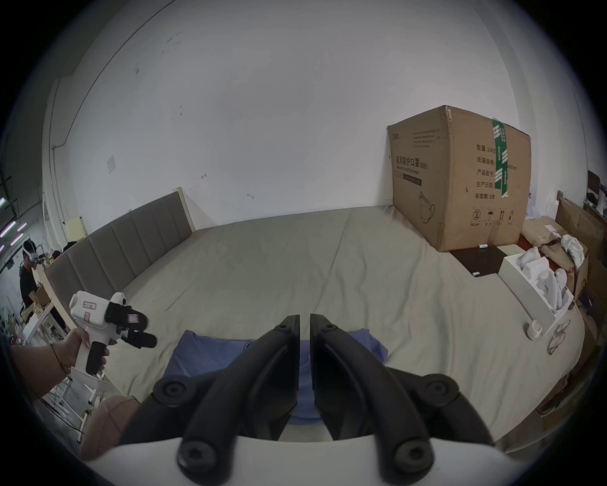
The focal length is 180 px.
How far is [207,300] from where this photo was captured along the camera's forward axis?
502 millimetres

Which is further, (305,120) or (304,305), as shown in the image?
(305,120)

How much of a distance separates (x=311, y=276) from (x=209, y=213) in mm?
1089

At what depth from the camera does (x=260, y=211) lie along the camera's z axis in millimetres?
1203

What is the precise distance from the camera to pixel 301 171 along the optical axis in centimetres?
105.1

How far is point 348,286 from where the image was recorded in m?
0.47

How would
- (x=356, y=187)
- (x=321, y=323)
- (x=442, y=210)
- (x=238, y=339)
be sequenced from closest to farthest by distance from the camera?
(x=321, y=323) → (x=238, y=339) → (x=442, y=210) → (x=356, y=187)

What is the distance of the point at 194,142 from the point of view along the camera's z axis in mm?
1004

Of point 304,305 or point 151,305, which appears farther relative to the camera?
point 151,305

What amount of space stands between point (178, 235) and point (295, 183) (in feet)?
3.06

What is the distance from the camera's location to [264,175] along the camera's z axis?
3.555ft

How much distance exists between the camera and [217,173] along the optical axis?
1.10 m

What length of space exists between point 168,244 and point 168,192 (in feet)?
1.69

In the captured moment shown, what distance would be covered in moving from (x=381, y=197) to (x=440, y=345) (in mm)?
970

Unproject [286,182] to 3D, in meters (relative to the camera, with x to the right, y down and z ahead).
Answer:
(-0.104, -0.385, 1.089)

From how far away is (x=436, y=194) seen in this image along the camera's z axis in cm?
51.1

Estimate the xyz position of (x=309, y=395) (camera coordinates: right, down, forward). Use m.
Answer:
(0.009, 0.255, 0.229)

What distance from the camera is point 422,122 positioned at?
47.5 centimetres

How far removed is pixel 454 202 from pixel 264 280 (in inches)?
26.58

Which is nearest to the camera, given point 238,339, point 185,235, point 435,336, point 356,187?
point 435,336

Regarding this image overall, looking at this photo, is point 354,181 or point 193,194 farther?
point 193,194

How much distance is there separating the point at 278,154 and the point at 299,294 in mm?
883

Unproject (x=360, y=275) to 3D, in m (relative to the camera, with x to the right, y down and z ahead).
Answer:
(0.166, 0.095, 0.501)
